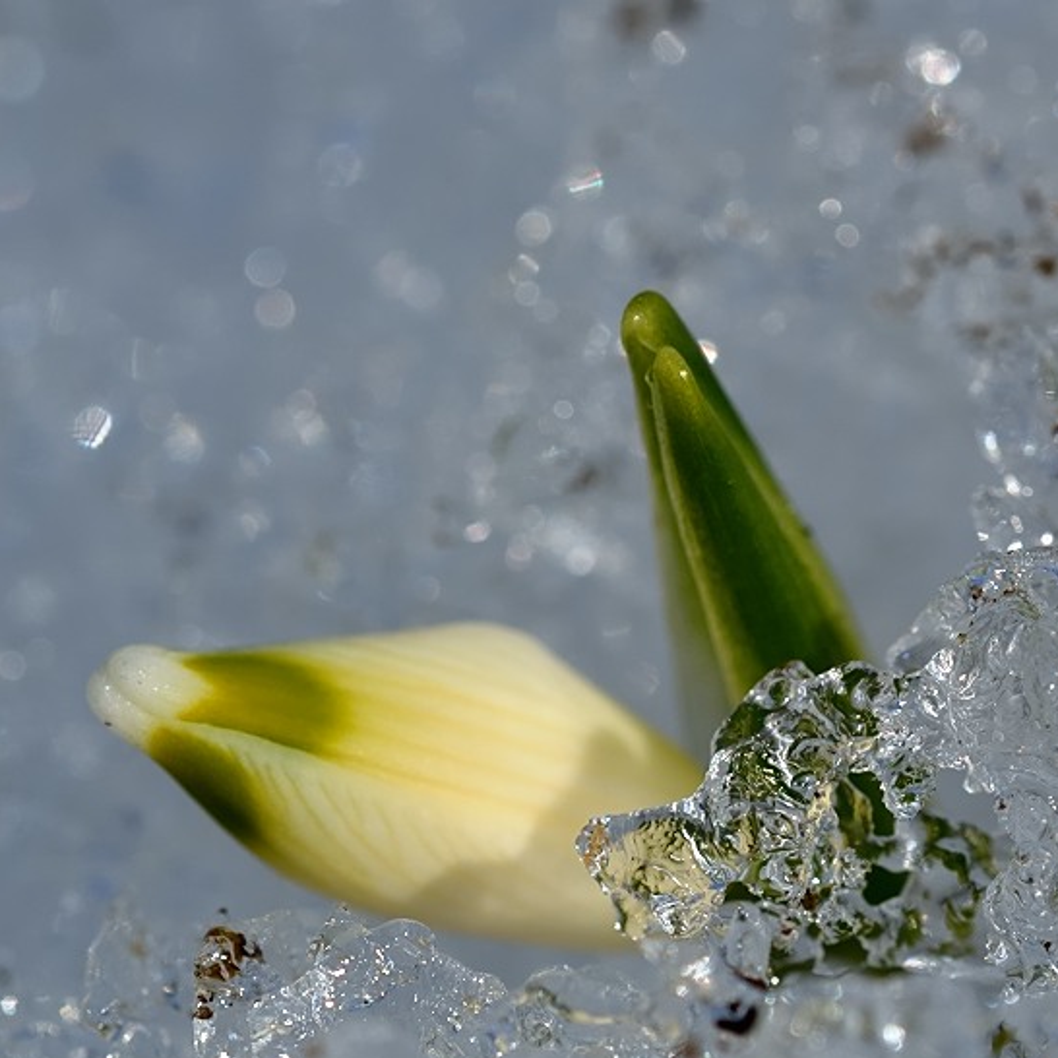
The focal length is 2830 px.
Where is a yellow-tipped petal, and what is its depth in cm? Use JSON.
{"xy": [405, 770], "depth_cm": 8.8}
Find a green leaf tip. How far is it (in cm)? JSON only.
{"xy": [723, 531], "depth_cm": 8.7}
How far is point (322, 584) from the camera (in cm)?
11.9
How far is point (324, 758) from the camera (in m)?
0.09
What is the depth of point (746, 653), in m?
0.09
